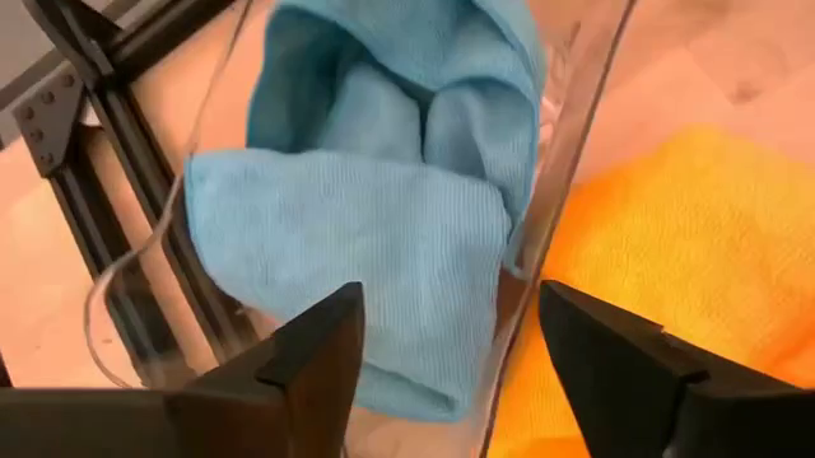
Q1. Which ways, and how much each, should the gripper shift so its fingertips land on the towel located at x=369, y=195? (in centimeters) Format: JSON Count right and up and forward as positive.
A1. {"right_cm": -2.9, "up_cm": 0.7, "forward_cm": 8.8}

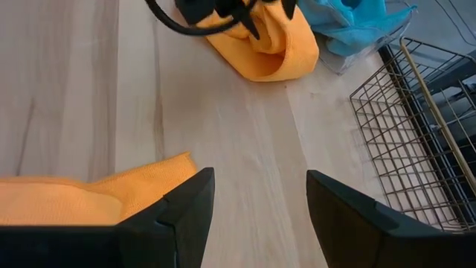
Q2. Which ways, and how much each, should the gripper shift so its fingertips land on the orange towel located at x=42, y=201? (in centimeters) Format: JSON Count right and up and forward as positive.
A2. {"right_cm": -14.0, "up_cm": -4.0, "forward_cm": 3.5}

